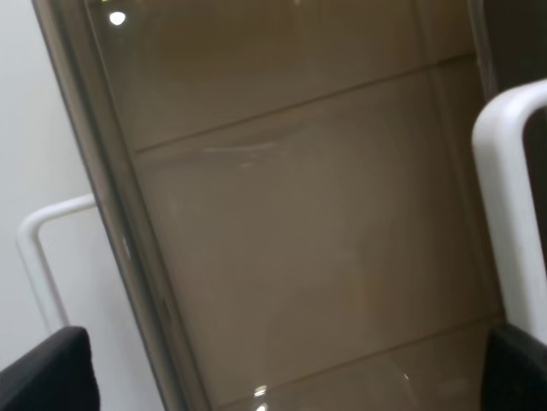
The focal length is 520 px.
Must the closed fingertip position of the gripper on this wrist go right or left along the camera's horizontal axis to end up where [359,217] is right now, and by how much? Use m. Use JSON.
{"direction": "right", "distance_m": 0.040}

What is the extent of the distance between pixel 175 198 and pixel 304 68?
0.086 metres

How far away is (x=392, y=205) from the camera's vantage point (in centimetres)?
26.3

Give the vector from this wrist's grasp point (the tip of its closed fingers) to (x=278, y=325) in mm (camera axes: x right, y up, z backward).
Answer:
(-1, -31, -144)

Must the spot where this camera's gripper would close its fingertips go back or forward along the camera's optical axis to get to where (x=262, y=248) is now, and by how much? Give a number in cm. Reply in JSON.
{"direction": "forward", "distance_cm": 13.7}

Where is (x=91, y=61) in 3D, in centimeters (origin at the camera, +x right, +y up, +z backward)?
(-8.1, 6.4, -23.1)

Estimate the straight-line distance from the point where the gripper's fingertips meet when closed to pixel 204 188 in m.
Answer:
0.138

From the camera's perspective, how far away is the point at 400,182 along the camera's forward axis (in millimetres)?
262

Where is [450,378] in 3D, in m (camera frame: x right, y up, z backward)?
(0.095, -0.093, -0.284)

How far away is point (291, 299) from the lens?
263 mm

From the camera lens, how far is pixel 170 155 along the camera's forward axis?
24.3 centimetres

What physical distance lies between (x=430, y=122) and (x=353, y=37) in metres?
0.056

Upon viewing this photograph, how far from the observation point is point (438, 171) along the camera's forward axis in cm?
26.4

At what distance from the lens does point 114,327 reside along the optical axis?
25.3cm

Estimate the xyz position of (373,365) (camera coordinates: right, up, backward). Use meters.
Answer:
(0.052, -0.084, -0.277)

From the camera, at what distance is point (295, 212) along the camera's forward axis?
25.6 centimetres

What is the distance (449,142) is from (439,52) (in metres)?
0.044

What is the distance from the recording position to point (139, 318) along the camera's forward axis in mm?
254

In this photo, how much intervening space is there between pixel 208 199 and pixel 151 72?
0.063 meters

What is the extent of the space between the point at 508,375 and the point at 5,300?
22.1cm

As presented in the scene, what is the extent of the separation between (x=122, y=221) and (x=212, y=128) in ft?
0.198

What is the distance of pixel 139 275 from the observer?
0.821ft

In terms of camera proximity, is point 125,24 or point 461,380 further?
point 461,380
